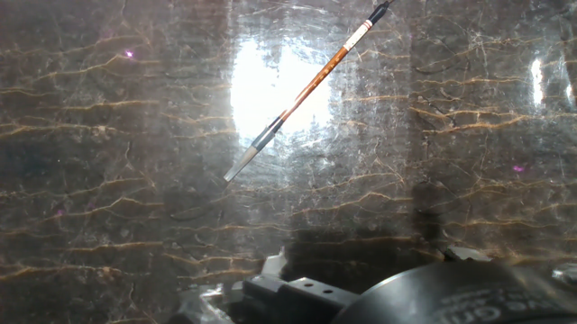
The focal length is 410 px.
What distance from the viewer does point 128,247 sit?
428mm

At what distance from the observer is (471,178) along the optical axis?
425 mm

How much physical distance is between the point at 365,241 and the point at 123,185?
0.849 feet

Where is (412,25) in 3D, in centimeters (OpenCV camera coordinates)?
(12.1, -14.3, 42.1)

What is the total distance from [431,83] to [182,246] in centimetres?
30.9

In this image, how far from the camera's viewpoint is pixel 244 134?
424 millimetres

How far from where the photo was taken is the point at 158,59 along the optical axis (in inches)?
16.67

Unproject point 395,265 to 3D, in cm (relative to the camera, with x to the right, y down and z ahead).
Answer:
(10.5, 10.6, 42.8)

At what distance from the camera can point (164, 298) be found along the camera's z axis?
1.408 feet

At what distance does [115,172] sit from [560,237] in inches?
18.42

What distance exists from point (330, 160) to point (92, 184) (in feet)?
0.817

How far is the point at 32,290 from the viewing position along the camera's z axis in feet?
1.410

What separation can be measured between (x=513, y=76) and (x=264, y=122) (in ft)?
0.855

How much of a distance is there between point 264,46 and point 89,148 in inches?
8.27

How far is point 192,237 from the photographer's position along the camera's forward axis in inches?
16.83

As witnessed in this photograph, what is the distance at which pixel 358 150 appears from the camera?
1.393 feet

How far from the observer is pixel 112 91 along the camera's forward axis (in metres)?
0.424

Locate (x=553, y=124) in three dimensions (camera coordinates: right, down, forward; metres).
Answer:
(0.267, -0.041, 0.423)
